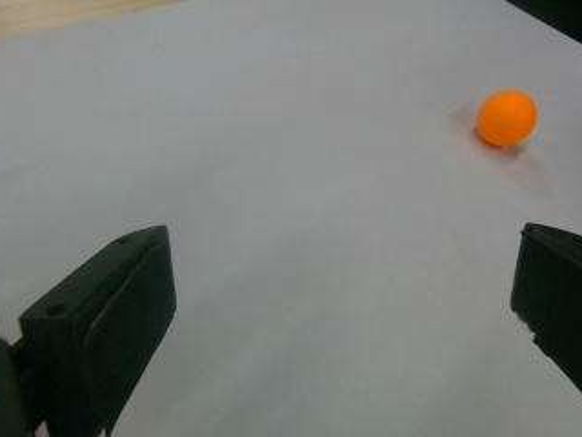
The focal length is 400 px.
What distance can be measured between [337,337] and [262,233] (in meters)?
0.07

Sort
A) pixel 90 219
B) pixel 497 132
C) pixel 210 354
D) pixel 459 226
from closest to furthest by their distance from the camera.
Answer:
pixel 210 354, pixel 90 219, pixel 459 226, pixel 497 132

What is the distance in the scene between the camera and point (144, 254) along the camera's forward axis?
0.250 feet

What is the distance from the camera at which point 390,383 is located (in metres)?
0.18

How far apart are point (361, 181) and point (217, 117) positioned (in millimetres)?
105

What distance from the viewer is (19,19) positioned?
33.3 centimetres

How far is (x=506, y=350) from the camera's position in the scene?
199mm

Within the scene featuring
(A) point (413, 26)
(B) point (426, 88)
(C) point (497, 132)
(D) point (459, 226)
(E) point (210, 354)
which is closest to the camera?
(E) point (210, 354)

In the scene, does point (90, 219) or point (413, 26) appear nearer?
point (90, 219)

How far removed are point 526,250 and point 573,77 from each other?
0.40m

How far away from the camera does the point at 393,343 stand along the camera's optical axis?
19.2 cm

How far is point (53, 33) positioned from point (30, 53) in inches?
1.10

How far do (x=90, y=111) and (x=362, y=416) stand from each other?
0.23m

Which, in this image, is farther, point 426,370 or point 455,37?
point 455,37

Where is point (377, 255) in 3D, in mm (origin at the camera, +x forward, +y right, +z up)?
(221, 49, -21)

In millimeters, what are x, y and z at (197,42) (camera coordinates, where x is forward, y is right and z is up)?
(313, -74, 139)

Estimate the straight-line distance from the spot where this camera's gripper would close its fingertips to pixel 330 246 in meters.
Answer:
0.11

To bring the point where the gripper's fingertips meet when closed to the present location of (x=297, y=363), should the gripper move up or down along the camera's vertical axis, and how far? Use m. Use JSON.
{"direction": "down", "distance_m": 0.060}

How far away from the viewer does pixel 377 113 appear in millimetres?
296

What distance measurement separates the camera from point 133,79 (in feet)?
0.91

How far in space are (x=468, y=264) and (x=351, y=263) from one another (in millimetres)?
71

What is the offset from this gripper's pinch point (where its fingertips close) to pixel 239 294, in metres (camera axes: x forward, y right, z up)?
(0.083, -0.039, -0.031)

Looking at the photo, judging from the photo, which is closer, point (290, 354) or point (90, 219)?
point (290, 354)

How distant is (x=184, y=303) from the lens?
188 mm

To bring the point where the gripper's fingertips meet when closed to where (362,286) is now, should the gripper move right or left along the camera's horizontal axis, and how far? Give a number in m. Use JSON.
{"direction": "right", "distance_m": 0.024}

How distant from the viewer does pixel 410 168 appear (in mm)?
266

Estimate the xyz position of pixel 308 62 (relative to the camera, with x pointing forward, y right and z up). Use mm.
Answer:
(320, 14, 127)
